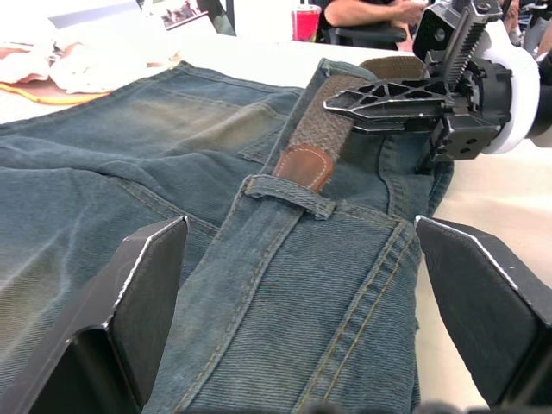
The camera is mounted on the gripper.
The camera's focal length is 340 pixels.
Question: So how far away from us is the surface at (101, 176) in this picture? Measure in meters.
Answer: 0.253

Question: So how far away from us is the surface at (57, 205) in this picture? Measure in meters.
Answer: 0.234

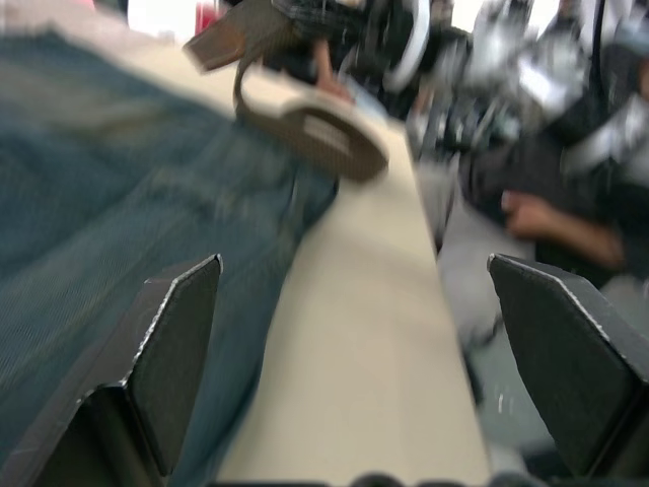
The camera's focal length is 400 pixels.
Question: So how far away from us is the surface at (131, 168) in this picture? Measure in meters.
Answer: 0.272

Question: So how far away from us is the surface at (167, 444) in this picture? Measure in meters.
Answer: 0.068

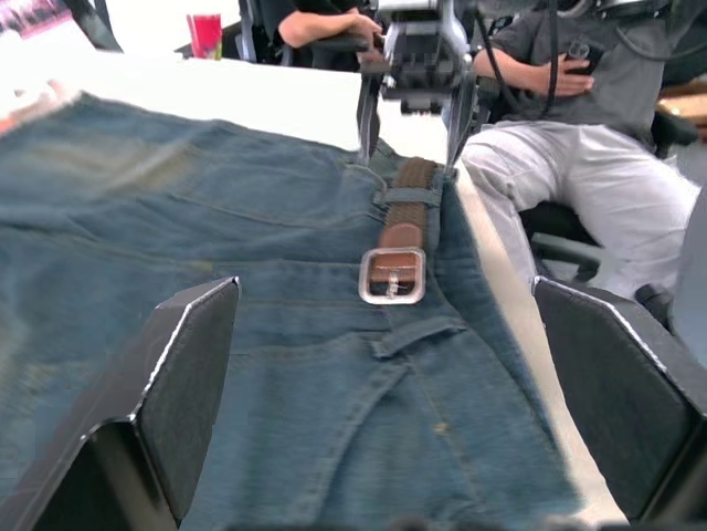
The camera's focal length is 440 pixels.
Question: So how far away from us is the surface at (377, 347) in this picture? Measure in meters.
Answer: 0.268

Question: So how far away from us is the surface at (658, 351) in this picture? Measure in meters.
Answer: 0.066

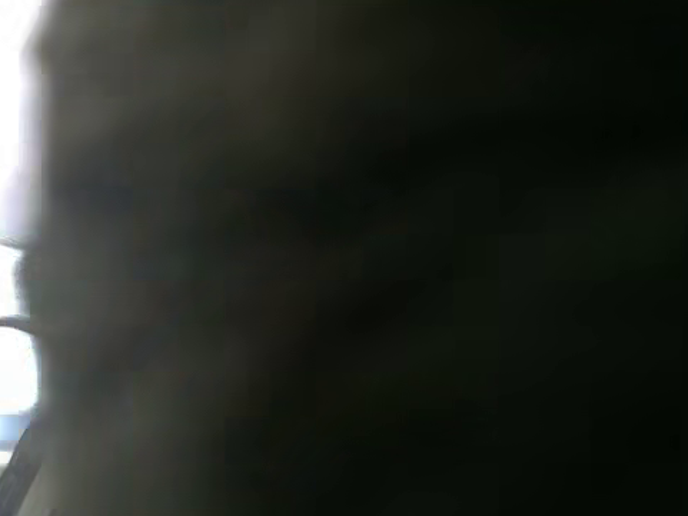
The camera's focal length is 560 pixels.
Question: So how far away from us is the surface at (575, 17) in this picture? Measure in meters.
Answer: 0.052

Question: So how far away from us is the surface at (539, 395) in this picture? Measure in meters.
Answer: 0.051

